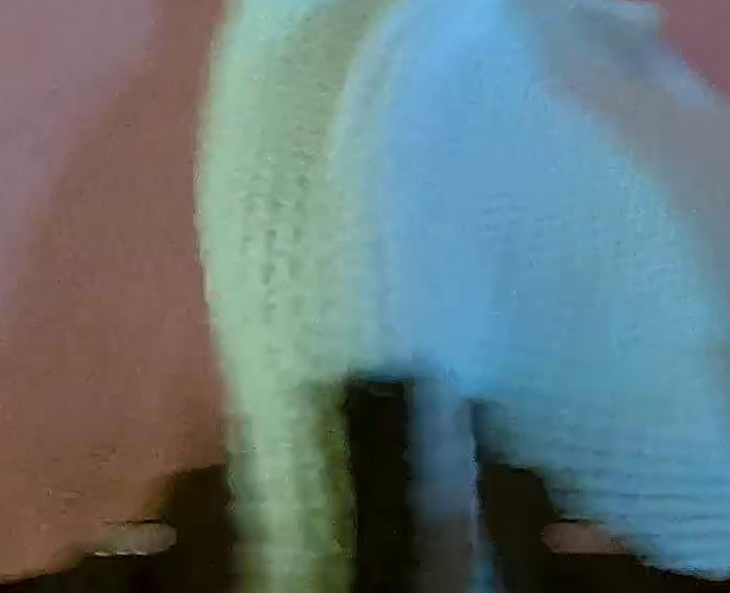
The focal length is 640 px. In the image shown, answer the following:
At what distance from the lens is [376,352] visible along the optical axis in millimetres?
117

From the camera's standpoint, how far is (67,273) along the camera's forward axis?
119 millimetres

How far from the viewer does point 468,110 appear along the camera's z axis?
0.505ft

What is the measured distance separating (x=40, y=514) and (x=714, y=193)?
0.209 meters

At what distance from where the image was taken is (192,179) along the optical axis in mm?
137

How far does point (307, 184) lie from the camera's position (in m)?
0.126

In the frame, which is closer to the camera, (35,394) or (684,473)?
(35,394)

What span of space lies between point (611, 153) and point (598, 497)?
0.097 m

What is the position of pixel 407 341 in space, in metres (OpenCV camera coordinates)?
(0.008, 0.008, 0.121)

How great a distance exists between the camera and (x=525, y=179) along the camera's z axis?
6.16 inches

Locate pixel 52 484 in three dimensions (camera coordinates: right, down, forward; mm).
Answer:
(-57, 35, 105)

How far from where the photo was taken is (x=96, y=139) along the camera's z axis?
0.428 feet

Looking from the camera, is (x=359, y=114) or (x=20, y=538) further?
(x=359, y=114)

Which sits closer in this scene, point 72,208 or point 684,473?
point 72,208

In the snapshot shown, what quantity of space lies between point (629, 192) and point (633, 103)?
0.128 feet

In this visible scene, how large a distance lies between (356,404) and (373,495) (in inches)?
0.65

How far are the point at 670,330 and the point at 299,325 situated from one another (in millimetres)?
103

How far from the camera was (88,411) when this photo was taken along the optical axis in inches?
4.43

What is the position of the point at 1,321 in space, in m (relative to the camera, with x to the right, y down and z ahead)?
(-0.070, 0.006, 0.111)

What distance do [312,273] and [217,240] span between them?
22mm

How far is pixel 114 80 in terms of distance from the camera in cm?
13.7

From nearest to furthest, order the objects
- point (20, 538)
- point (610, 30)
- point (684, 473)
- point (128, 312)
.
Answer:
point (20, 538) → point (128, 312) → point (684, 473) → point (610, 30)

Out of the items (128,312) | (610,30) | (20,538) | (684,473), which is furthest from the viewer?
(610,30)
